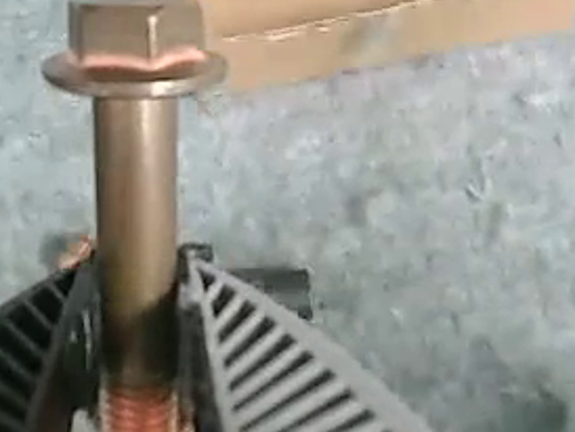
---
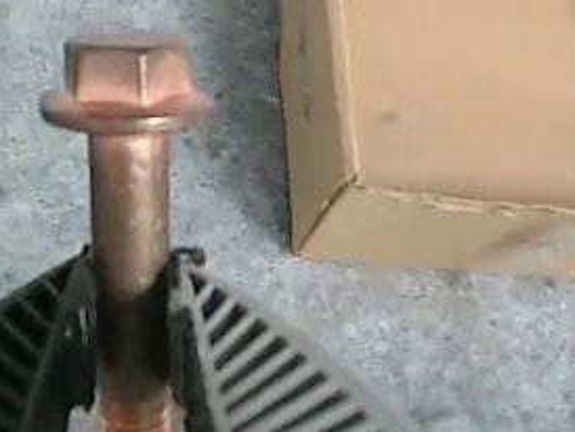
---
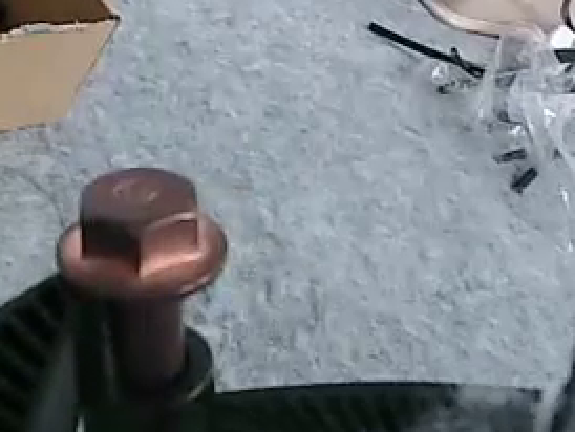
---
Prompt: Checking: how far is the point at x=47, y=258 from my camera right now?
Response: The point at x=47, y=258 sits about 289 millimetres away.

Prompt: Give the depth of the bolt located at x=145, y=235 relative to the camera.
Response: Somewhere near 105 millimetres.

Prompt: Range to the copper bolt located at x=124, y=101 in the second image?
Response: About 108 millimetres from the camera.

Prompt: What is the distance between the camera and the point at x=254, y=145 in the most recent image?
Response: Somewhere near 393 millimetres.

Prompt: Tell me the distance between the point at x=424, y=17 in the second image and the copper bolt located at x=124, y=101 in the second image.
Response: It comes to 252 millimetres.

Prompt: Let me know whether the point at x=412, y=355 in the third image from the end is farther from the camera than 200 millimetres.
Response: Yes.

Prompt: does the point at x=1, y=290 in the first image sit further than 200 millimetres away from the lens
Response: Yes.

